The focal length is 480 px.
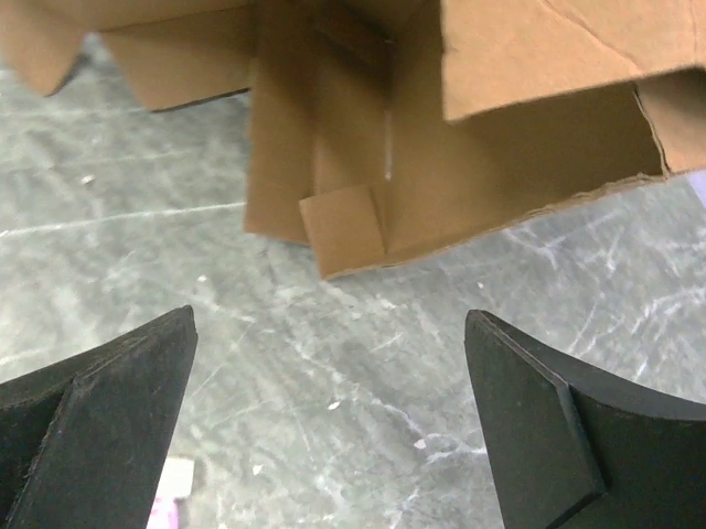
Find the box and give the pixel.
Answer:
[490,143]

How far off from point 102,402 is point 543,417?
0.086m

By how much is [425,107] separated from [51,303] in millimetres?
276

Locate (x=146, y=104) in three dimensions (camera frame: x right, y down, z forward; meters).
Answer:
(-0.142, -0.110, 0.326)

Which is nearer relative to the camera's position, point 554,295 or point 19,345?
point 19,345

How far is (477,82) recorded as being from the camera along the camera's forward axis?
0.421ft

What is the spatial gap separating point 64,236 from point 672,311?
0.519 meters

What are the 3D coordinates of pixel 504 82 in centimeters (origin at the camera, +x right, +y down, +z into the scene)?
(4.0, -4.8, 12.4)

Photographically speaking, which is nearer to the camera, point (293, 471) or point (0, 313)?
point (0, 313)

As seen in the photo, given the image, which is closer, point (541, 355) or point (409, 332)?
point (541, 355)

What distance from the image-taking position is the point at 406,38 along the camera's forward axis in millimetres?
371

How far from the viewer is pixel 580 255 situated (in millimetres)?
431

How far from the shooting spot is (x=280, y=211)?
0.324m

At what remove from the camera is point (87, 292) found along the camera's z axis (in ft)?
0.997

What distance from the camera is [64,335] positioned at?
0.297 m

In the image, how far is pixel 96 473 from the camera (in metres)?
0.091

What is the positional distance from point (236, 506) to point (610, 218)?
0.400m

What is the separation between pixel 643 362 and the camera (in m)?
0.439
